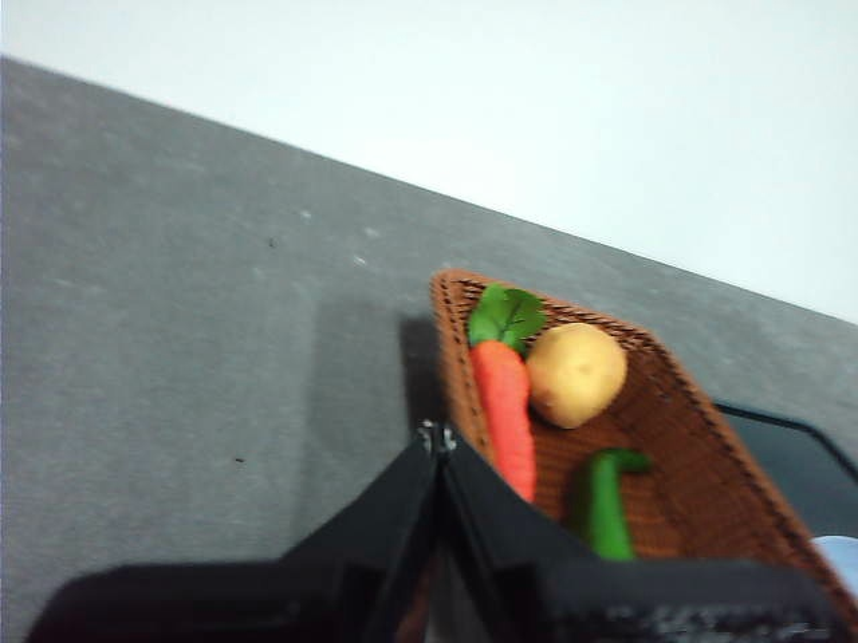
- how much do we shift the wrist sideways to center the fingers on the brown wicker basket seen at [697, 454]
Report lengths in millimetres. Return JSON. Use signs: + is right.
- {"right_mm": 162}
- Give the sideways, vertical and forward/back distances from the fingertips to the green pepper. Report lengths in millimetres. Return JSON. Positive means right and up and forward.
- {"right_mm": 84, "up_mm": -123, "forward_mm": 142}
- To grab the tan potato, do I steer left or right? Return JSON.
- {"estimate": "right"}
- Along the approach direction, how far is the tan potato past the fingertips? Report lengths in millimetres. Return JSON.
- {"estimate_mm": 223}
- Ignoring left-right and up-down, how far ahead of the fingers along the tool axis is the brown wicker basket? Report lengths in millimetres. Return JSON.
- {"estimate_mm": 214}
